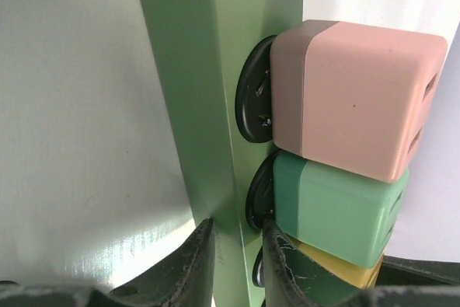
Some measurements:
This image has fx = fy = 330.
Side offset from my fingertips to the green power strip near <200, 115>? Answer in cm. 1.2 cm to the left
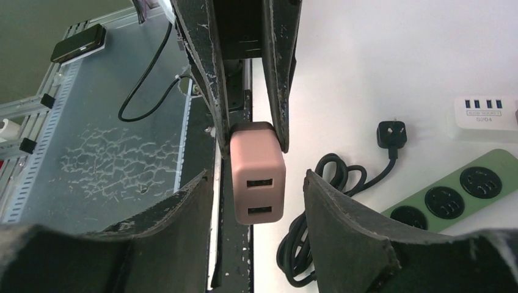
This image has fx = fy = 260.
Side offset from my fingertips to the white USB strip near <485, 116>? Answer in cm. 27.1 cm to the right
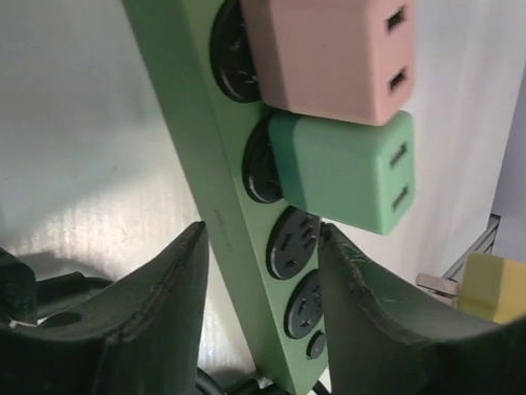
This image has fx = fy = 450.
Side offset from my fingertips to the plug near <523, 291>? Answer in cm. 9.3 cm to the right
